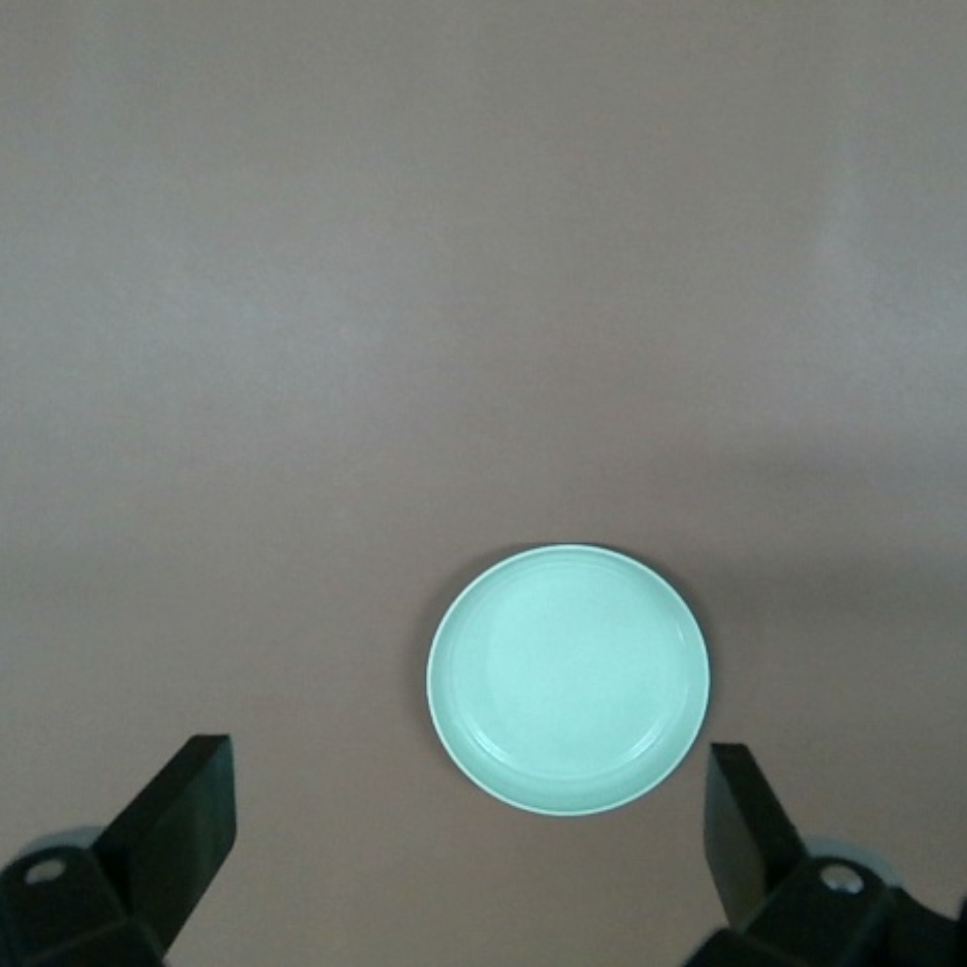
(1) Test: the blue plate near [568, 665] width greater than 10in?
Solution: No.
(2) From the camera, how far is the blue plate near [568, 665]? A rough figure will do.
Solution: Looks like 23in.
